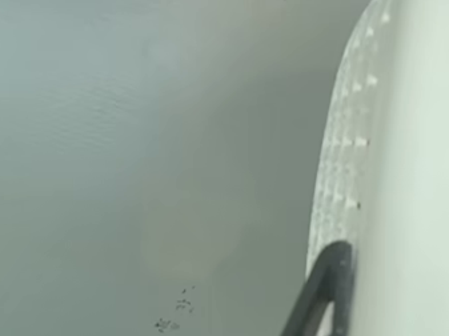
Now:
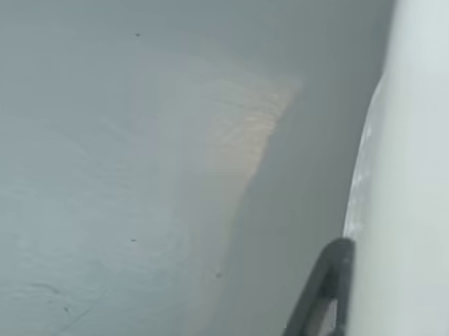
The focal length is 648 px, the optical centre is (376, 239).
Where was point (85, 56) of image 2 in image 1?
out of view
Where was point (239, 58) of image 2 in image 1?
out of view
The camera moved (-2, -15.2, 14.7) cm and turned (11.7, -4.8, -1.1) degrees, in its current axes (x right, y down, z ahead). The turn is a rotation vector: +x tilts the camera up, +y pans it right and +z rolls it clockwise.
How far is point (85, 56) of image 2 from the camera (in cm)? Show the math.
Match in image 1: out of view, so can't triangulate
Depth ~ 20.6 cm
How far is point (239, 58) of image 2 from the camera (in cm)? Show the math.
Match in image 1: out of view, so can't triangulate
Depth ~ 21.9 cm
